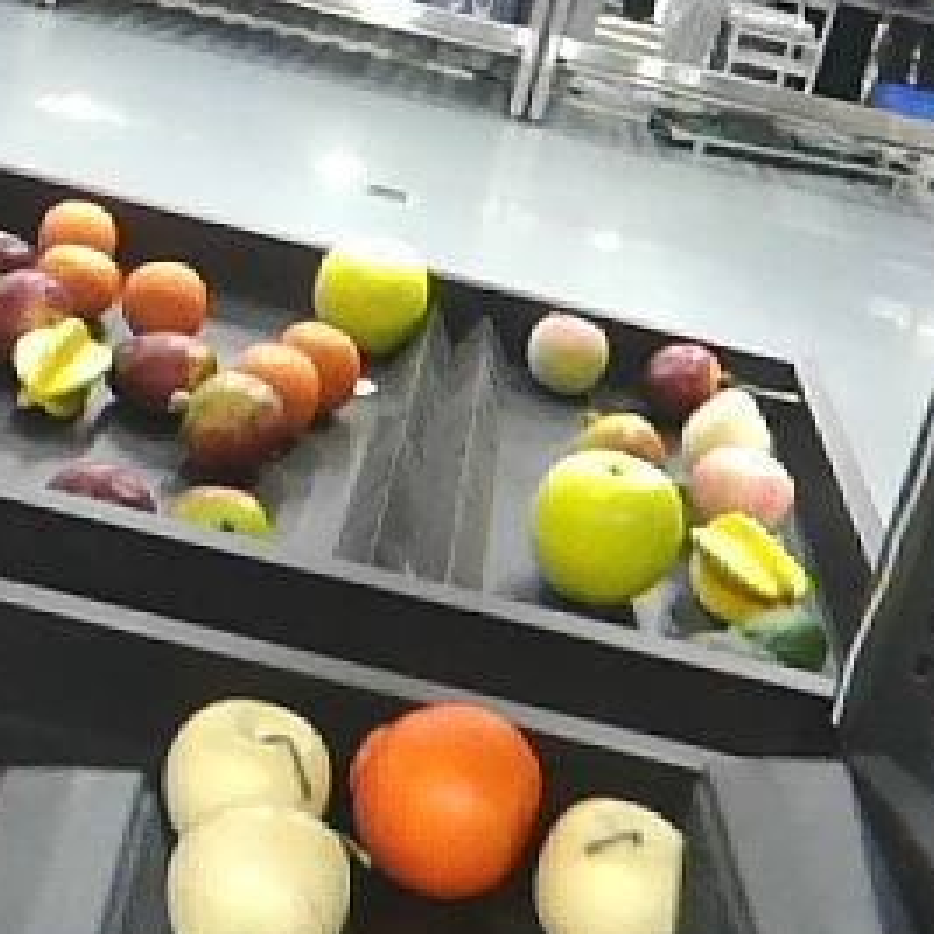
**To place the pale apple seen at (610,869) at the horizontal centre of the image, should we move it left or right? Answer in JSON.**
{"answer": "left"}

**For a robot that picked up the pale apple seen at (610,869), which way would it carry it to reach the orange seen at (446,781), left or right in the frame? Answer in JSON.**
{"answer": "left"}

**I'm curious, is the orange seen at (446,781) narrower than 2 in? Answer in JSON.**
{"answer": false}

